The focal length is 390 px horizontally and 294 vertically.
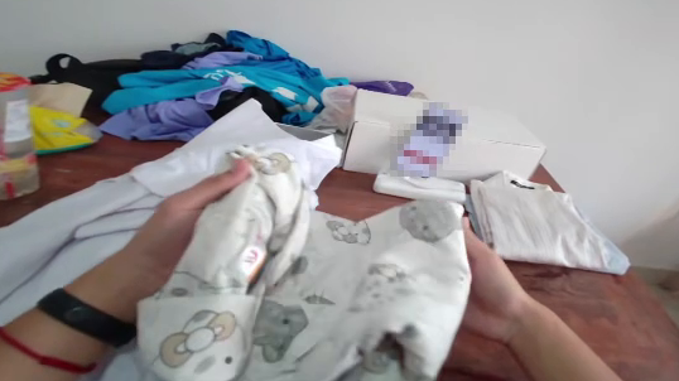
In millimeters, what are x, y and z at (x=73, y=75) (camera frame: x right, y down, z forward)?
(-468, -277, 764)

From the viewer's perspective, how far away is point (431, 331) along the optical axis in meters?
0.25

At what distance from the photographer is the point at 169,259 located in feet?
1.06

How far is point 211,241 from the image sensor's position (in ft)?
0.94

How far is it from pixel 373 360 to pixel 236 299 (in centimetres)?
10.4

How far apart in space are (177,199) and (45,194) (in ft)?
1.14

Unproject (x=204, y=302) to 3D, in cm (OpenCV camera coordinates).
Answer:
(-7.9, 8.8, 27.6)

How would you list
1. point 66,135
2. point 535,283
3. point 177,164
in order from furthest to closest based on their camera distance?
point 66,135
point 177,164
point 535,283

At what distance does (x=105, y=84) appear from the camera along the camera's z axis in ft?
2.43

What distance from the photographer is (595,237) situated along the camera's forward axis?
1.586 feet

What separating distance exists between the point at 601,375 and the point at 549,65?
1.04 meters

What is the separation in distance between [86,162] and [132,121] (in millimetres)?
128

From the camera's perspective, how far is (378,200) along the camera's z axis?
2.024 feet

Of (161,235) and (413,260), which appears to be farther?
(413,260)

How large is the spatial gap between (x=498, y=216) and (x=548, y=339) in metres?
0.25

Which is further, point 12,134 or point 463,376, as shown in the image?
point 12,134

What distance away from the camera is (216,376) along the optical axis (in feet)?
0.85

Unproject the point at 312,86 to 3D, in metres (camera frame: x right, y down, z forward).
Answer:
(-0.056, -0.291, 0.816)

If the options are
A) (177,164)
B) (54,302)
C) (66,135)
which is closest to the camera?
(54,302)

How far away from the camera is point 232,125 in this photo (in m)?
0.63

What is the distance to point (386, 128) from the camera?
599 mm

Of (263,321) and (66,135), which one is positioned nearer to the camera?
(263,321)

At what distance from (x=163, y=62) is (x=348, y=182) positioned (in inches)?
20.14
